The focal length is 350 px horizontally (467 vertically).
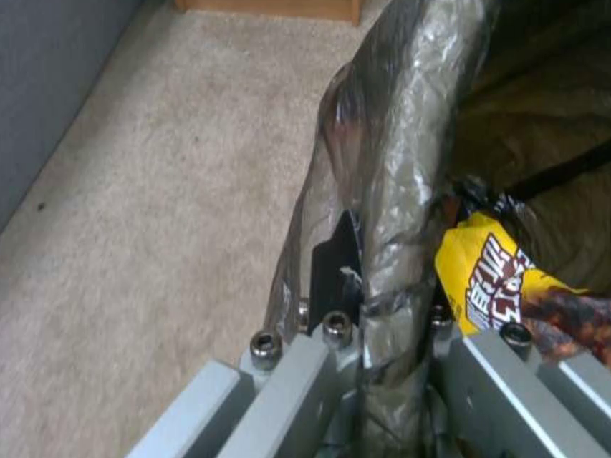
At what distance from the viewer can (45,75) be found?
21.71 inches

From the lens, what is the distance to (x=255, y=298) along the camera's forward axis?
44.0 centimetres

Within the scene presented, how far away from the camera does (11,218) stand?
527 millimetres

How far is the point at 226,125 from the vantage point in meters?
0.595

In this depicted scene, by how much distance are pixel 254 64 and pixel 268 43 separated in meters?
0.057

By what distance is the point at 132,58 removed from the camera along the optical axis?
703mm

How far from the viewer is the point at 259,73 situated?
655 millimetres

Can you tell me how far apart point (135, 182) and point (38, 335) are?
7.85 inches

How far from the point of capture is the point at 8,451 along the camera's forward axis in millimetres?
378

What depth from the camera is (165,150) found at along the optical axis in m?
0.577

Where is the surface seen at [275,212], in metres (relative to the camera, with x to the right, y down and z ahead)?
(-0.042, -0.017, 0.501)

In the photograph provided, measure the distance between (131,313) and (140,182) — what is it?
0.563ft

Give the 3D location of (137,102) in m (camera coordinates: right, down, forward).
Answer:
(-0.301, -0.169, 0.638)

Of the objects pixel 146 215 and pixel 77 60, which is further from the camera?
pixel 77 60

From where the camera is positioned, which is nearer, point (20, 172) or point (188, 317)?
point (188, 317)

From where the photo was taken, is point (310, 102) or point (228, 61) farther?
point (228, 61)

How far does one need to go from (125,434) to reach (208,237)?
0.202 m
